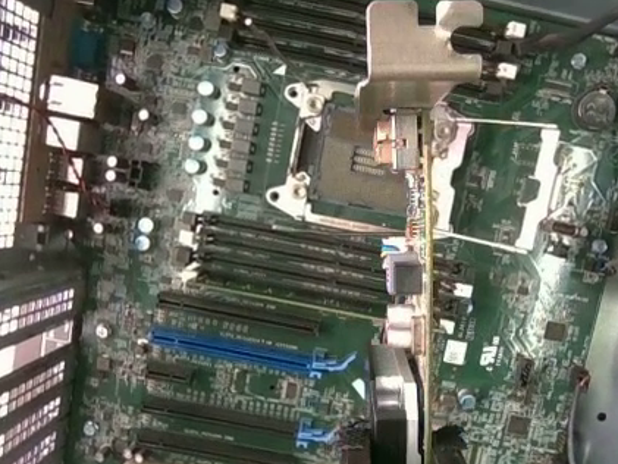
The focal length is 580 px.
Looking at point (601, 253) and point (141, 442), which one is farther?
point (141, 442)

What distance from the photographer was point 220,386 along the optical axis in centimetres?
33.1

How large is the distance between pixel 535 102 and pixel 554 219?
0.211 ft

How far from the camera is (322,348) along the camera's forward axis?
323mm

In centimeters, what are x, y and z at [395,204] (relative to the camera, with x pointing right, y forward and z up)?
(4.7, 31.3, 1.5)

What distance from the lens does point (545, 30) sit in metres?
0.299

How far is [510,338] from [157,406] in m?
0.204

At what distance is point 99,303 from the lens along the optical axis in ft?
1.101

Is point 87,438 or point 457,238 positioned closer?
point 457,238

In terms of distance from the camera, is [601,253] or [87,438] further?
[87,438]

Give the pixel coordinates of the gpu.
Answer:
[411,403]

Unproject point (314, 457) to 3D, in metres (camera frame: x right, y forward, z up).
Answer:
(0.003, 0.328, -0.131)

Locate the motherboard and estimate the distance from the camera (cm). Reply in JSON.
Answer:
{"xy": [212, 166], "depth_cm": 32.3}

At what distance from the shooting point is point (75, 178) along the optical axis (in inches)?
12.49

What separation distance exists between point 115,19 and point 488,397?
0.949ft

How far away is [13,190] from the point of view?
290 millimetres

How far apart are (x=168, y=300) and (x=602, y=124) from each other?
0.255m

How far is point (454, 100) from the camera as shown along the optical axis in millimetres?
308

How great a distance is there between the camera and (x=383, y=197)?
31.4cm
